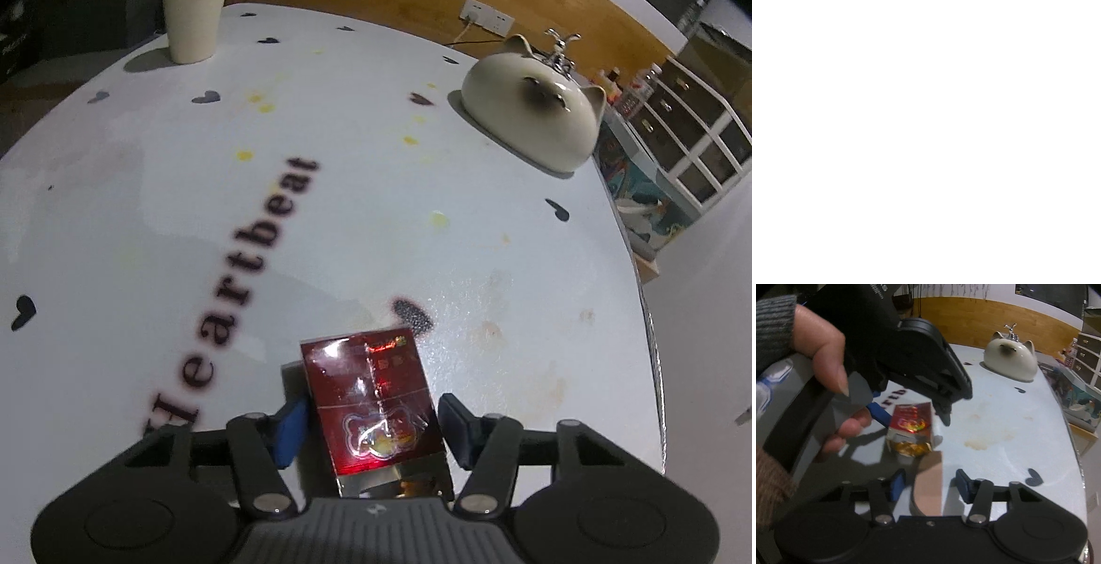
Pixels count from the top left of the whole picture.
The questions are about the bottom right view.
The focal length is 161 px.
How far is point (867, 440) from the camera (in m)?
0.21
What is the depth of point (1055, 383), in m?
0.76
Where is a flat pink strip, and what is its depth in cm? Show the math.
Location: (928, 488)
Opposite edges: (913, 483), (942, 483)
Apparent size = 942 - 913 = 29 px
Actual size ≈ 2.5 cm
Distance from the camera = focal length * actual size / apparent size = 161 * 2.5 / 29 = 13.9 cm
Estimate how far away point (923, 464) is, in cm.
15.0
